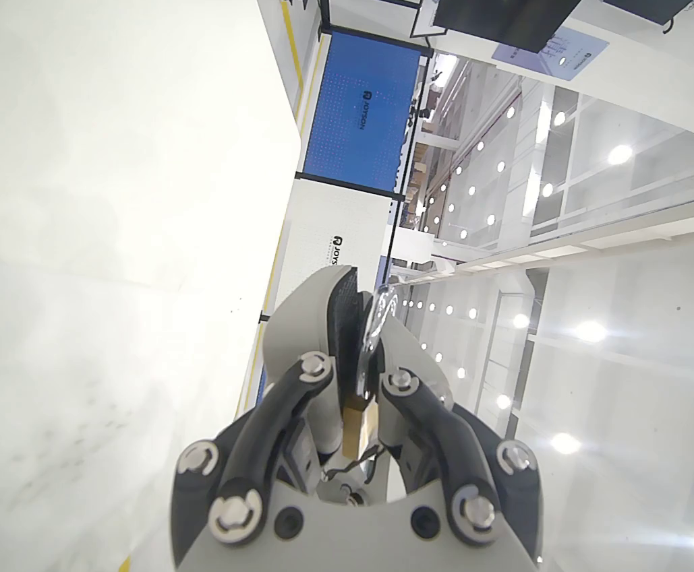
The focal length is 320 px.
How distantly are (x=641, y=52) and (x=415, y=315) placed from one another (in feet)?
27.437

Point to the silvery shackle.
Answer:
(378, 321)

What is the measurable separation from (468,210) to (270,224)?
942.3 centimetres

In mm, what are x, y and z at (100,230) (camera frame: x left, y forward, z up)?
(150, 200, 34)

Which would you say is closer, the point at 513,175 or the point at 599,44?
the point at 599,44

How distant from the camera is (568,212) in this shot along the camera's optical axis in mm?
6692

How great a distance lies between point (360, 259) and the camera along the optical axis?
3246 mm

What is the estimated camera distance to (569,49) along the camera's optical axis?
2603 mm

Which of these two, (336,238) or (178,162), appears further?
(336,238)

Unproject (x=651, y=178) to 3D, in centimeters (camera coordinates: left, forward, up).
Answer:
(-519.6, 502.9, 185.2)

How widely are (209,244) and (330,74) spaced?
3.482 metres

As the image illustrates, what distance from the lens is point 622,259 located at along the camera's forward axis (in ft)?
19.836

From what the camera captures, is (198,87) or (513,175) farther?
(513,175)

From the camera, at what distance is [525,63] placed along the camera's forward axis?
117.15 inches

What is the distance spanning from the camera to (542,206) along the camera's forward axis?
7.336 m

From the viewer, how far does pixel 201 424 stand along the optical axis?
1.524 ft

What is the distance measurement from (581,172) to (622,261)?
2.013 meters

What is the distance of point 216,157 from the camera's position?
325mm
